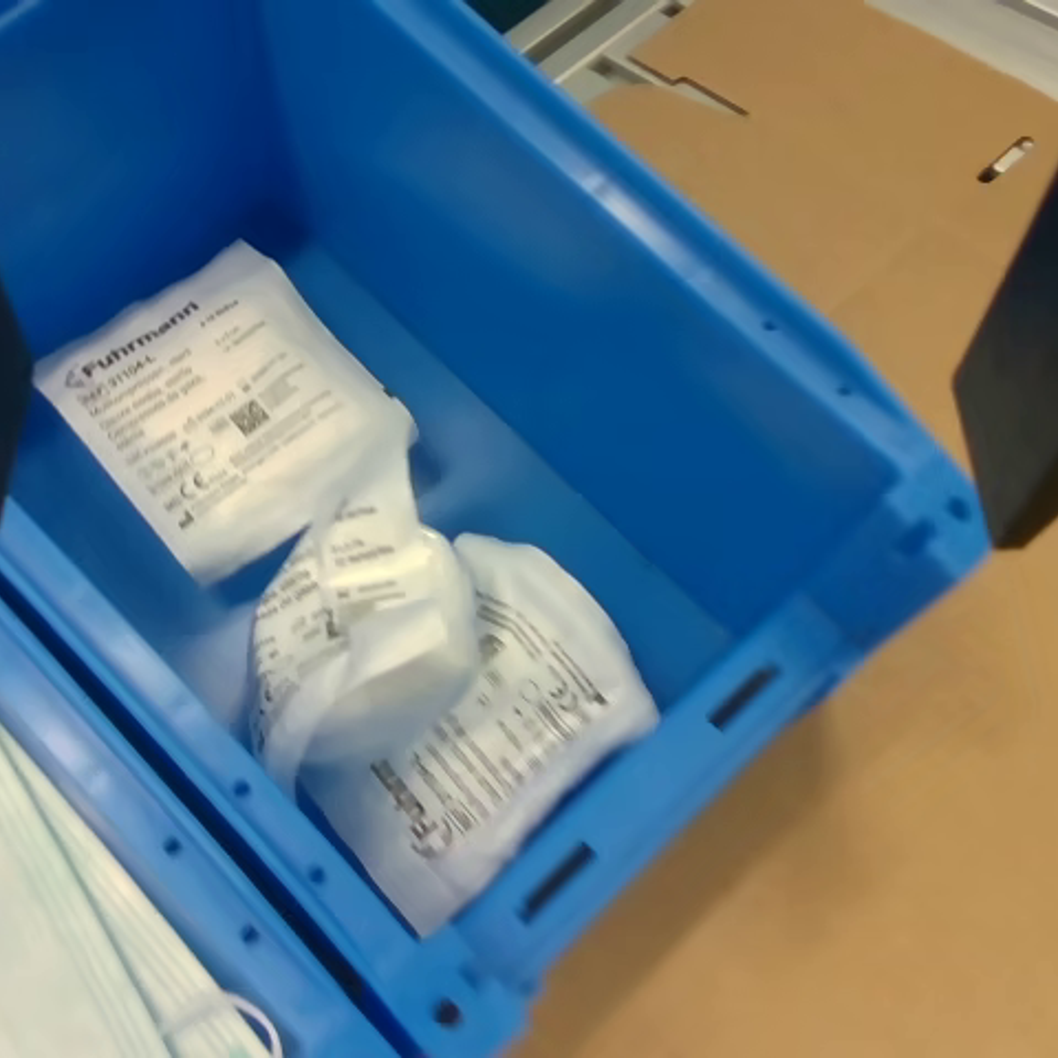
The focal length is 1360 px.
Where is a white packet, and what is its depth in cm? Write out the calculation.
Pixel: (228, 413)
Opposite edges: (121, 486), (321, 324)
Apparent size = √((321 - 121)² + (486 - 324)²) = 257 px
True size ≈ 7.0 cm
Distance = focal length × true size / apparent size = 1360 × 7.0 / 257 = 37.0 cm
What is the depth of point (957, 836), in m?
0.342
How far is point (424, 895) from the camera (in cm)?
31.8
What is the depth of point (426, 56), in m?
0.297
